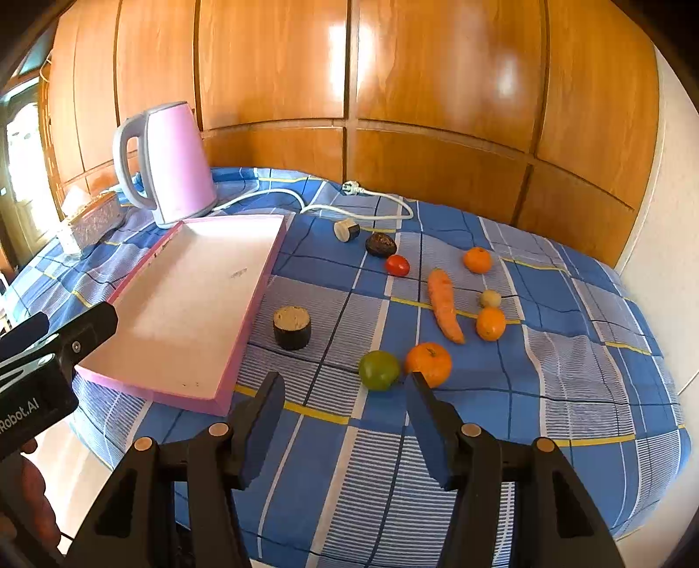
**Please determine whether the green fruit at (379, 369) is closer to the camera than the dark avocado at (381, 244). Return JSON.**
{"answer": true}

**Which one is less deep in the scene, the dark round stub at (292, 328) or the carrot at (444, 306)? Return JSON.**
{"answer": "dark round stub"}

**At what distance from the camera does the tomato at (398, 265) appear? I need it in cm. Return JSON.**
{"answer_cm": 32}

**What is the Euclidean distance between the dark round stub at (292, 328) and the small pale fruit at (490, 298)? I need it in cm. Return JSON.**
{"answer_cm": 23}

